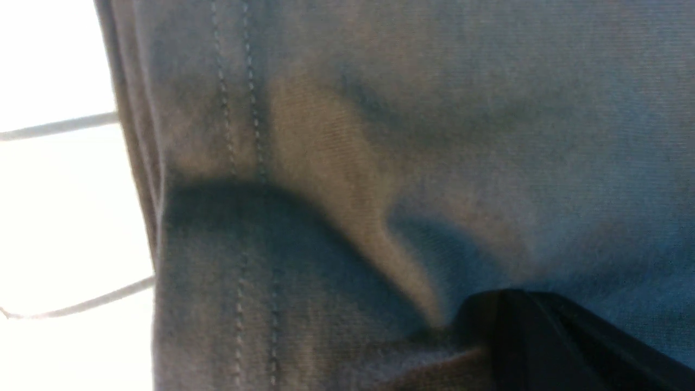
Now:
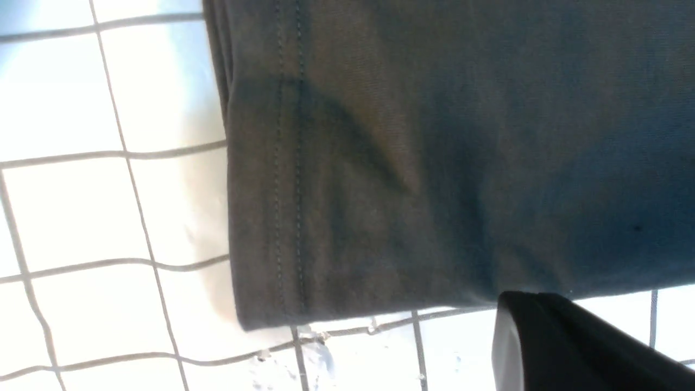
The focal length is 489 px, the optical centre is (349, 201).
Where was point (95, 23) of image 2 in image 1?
out of view
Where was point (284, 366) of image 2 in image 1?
out of view
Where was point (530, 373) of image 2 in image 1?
on the gripper
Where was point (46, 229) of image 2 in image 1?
out of view
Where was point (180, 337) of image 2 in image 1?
out of view
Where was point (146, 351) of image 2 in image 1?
out of view
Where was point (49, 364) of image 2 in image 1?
out of view
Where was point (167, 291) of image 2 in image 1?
out of view
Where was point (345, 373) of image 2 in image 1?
out of view
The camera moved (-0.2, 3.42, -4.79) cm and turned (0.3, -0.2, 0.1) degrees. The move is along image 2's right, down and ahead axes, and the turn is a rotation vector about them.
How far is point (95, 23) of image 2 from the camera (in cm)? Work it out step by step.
Match in image 1: out of view, so can't triangulate
Depth ~ 15.1 cm
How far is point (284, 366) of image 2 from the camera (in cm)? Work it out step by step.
Match in image 1: out of view, so can't triangulate
Depth ~ 19.1 cm
